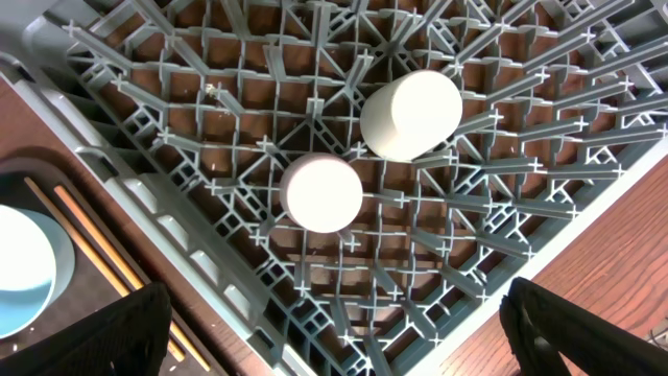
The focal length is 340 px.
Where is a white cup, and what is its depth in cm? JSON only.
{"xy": [411, 111], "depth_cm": 25.8}
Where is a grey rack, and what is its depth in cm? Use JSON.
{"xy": [516, 197], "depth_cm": 35.9}
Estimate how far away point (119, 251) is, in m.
0.339
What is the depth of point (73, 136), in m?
0.249
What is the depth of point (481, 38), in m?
0.326
